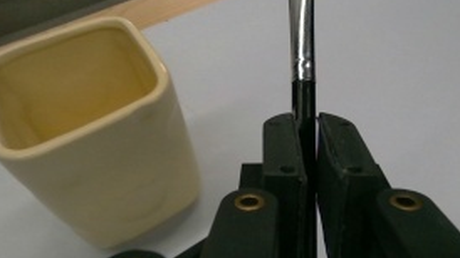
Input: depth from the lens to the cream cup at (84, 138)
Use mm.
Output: 155 mm
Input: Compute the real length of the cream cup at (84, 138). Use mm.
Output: 130 mm
